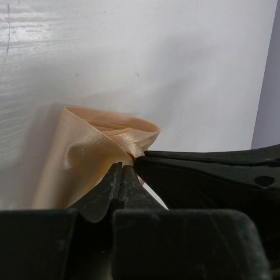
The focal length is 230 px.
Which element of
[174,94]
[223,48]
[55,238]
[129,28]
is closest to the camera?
[55,238]

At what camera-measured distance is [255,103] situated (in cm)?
52.5

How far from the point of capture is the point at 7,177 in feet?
0.434

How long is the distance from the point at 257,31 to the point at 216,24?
7.00 inches

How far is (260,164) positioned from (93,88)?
119mm

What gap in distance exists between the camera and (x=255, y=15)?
0.384 metres

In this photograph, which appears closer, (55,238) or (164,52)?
(55,238)

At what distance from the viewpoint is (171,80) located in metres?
0.241

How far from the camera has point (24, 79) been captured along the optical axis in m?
0.127

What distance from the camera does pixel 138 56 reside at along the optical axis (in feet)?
0.636

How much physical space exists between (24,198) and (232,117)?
0.378 metres

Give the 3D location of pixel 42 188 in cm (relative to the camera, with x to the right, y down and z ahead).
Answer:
(-6.1, 3.0, 14.0)

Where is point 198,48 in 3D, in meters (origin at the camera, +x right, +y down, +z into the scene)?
(0.068, -0.106, 0.267)

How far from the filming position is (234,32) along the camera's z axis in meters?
0.336

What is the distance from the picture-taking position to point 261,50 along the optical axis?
45.7 centimetres

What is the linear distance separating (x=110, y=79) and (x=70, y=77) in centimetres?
3.6

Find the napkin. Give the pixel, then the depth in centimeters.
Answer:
[80, 154], 13.8 centimeters

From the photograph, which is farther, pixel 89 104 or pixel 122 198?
pixel 89 104
